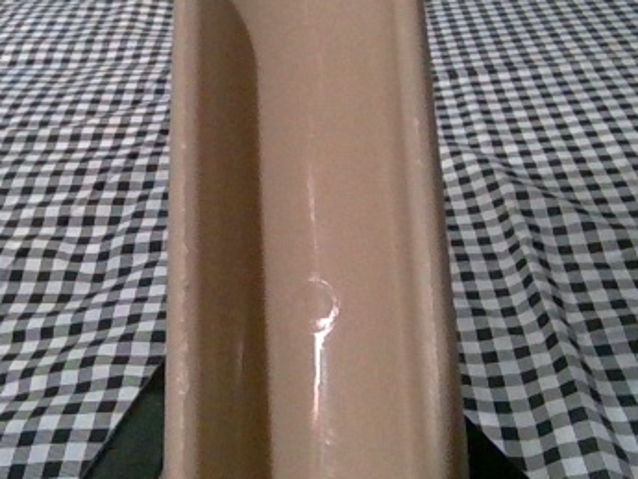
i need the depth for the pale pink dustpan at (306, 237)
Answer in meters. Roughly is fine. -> 0.09 m
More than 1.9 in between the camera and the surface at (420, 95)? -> Yes
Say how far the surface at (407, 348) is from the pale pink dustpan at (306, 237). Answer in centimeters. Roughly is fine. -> 2 cm
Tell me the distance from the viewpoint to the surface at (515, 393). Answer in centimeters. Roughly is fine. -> 49 cm
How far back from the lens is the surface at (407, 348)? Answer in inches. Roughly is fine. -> 3 in
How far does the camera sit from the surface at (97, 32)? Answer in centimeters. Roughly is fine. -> 87 cm
